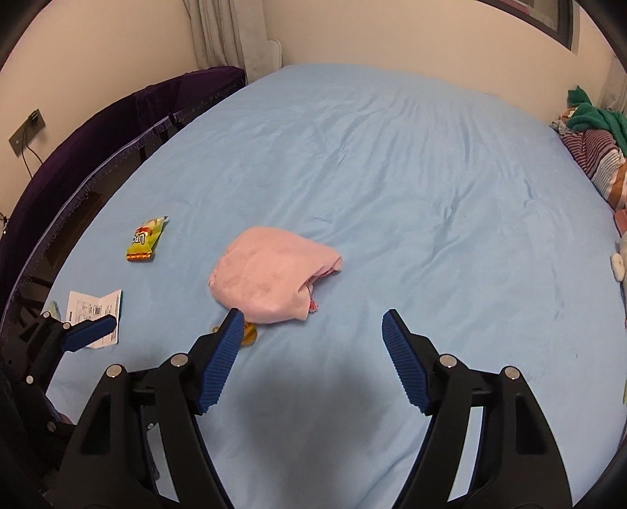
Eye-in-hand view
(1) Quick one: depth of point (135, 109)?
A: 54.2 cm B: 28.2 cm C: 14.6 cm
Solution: A: 54.2 cm
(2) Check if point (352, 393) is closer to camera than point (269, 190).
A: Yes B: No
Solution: A: Yes
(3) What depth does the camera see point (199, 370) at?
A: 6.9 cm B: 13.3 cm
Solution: A: 6.9 cm
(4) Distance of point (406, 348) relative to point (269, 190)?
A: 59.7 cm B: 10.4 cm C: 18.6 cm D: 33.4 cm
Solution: D: 33.4 cm
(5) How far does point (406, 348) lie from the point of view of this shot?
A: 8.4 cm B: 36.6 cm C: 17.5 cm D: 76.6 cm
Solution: A: 8.4 cm
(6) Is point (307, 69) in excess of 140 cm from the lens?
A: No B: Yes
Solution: A: No
